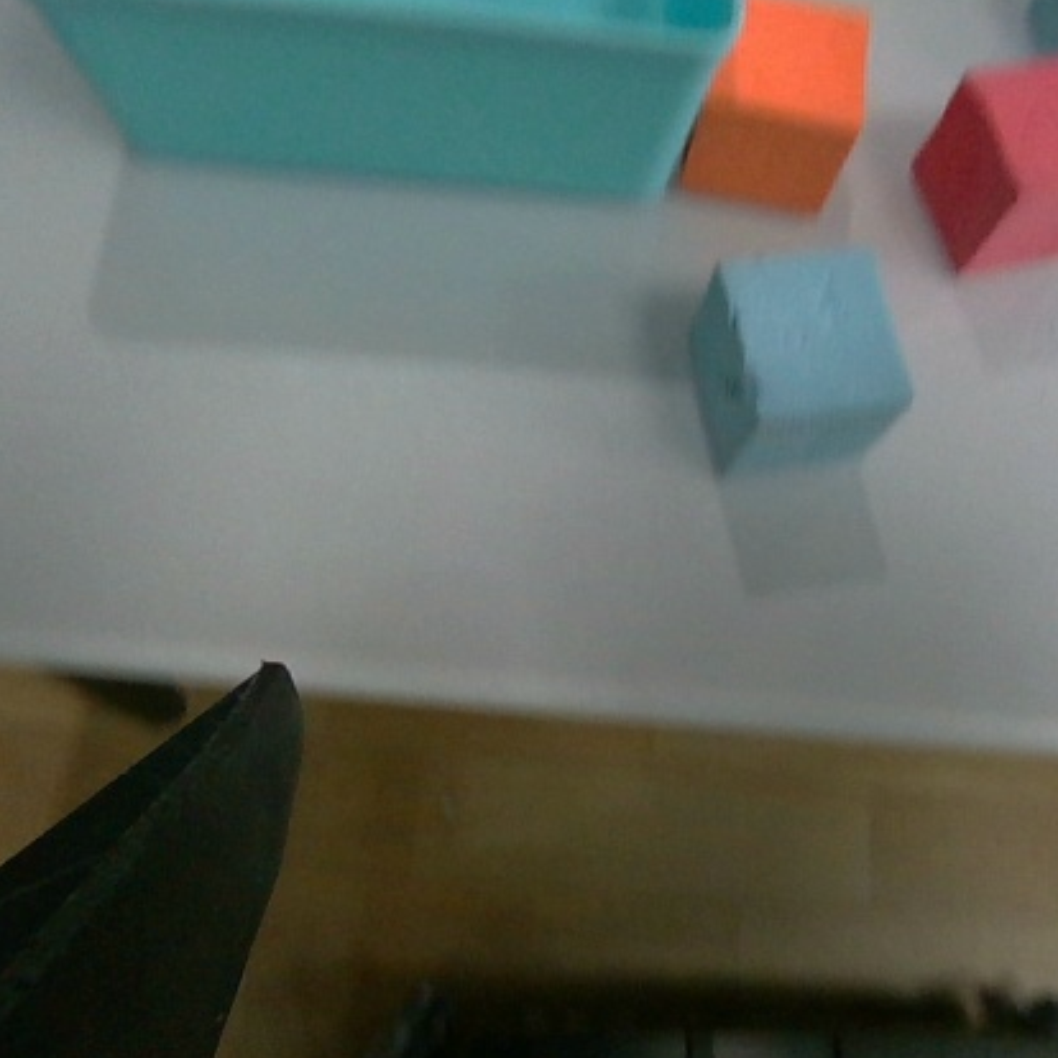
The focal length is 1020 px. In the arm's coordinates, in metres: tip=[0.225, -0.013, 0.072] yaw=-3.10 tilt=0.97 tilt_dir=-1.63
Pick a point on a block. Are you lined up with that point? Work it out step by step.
Block: pixel (793, 338)
Going straight down, the gripper lands at: (444, 936)
Gap right in the image ≈ 0.082 m
Gap up in the image ≈ 0.167 m
Image right, in the arm's axes = (cos(yaw), sin(yaw)) = (cos(-3.10), sin(-3.10)) = (-0.999, -0.042)
Image up, in the arm's axes = (-sin(yaw), cos(yaw)) = (0.042, -0.999)
Move = gap right · image right + gap up · image up = 0.082 · (-0.999, -0.042) + 0.167 · (0.042, -0.999) = (-0.075, -0.170) m
Goal = tip + move = (0.225, -0.013) + (-0.075, -0.170) = (0.150, -0.183) m
Length of the move = √((-0.075)² + (-0.170)²) = 0.186 m
Lined up (within 0.02 m)? 0.186 ≥ 0.02, so no
